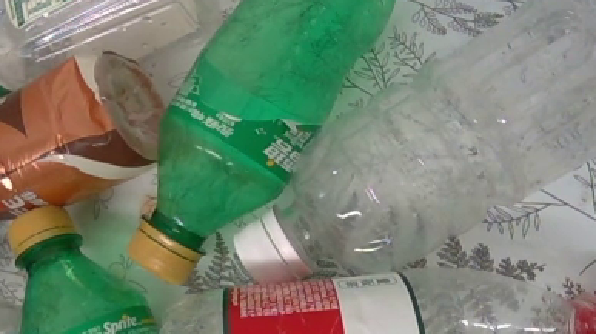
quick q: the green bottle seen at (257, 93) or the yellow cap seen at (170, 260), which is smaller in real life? the yellow cap
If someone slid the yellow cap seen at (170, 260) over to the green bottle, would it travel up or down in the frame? up
